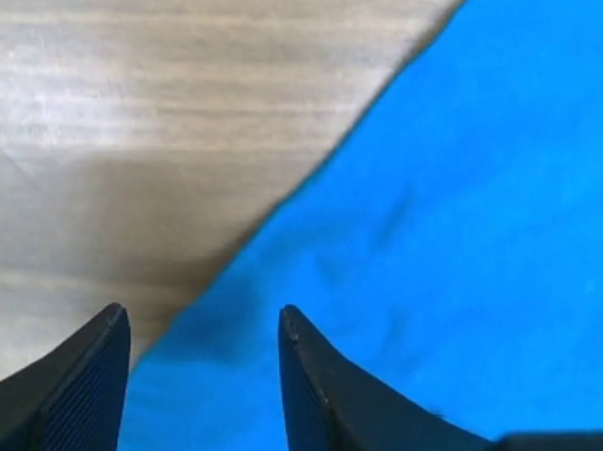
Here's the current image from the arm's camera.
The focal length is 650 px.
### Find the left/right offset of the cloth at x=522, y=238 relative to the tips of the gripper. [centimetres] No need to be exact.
Just about 9cm right.

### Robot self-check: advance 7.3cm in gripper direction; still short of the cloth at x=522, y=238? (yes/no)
no

